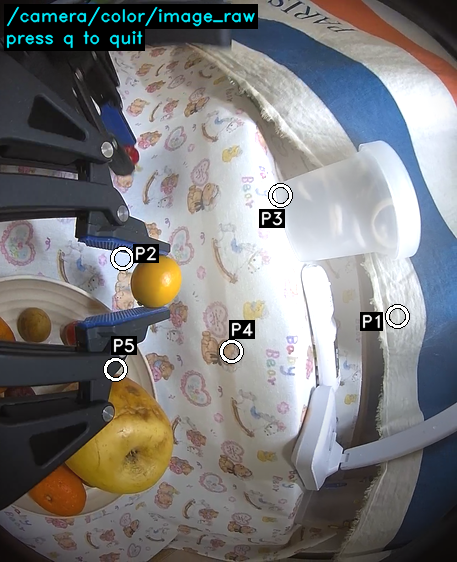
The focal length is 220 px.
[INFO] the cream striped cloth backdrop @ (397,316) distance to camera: 0.133 m.
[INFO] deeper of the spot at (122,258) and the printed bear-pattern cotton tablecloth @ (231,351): The spot at (122,258).
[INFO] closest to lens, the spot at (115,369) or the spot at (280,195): The spot at (115,369).
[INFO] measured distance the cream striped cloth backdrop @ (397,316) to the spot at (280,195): 0.143 m.
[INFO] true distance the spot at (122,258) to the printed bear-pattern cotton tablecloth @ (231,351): 0.135 m.
